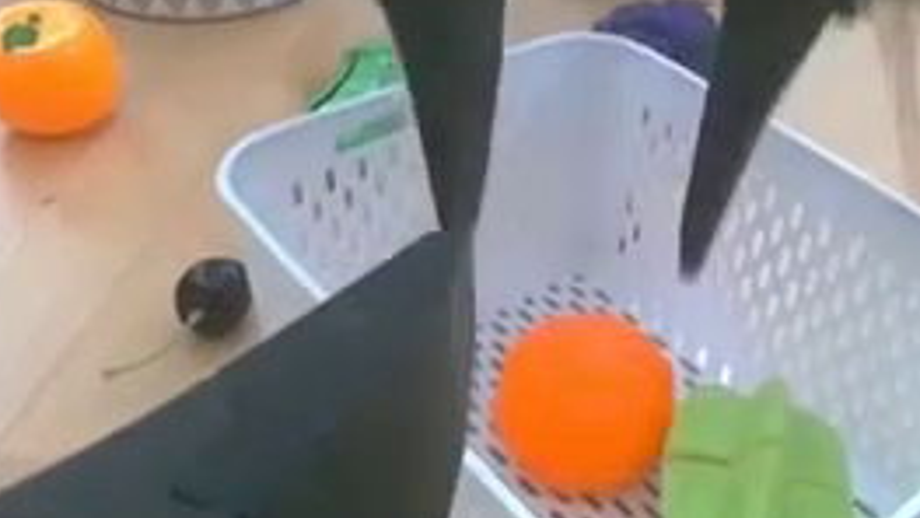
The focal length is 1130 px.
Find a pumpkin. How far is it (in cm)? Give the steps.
Pixel: (43, 57)
Edge pixels: (47, 1), (47, 134)
Size in the image = 134 − 1 = 133 px
Physical size ≈ 5.3 cm
Distance = focal length × physical size ÷ size in the image = 1130 × 5.3 ÷ 133 = 45.0 cm
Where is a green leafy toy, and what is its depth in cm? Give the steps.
Pixel: (760, 502)
Edge pixels: (665, 516), (848, 486)
Size in the image = √((848 − 665)² + (516 − 486)²) = 185 px
Physical size ≈ 4.8 cm
Distance = focal length × physical size ÷ size in the image = 1130 × 4.8 ÷ 185 = 29.3 cm
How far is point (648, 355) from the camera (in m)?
0.323
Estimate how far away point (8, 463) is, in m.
0.320
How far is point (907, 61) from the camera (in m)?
0.577
